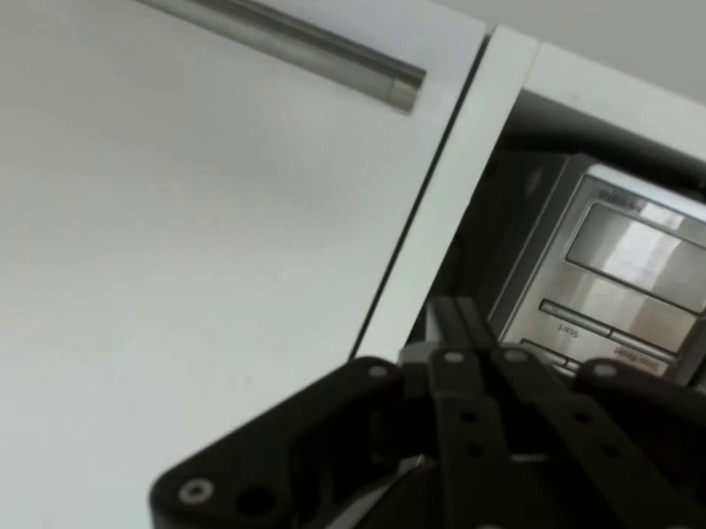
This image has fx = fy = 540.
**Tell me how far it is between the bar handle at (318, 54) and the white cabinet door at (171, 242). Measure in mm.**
approx. 114 millimeters

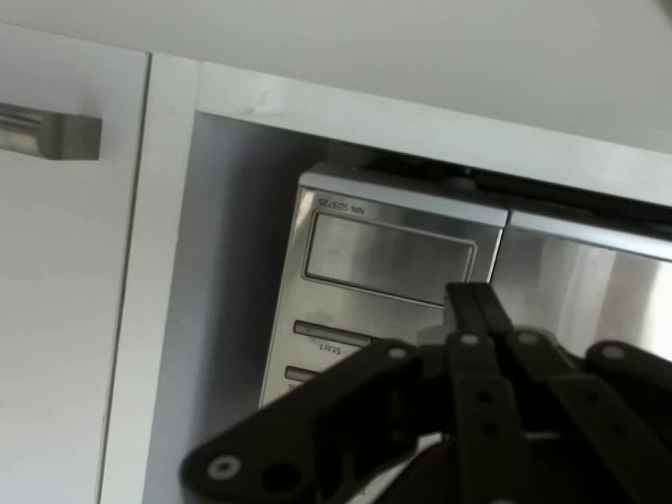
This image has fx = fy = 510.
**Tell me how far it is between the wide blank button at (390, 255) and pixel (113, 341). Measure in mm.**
approx. 123 millimeters

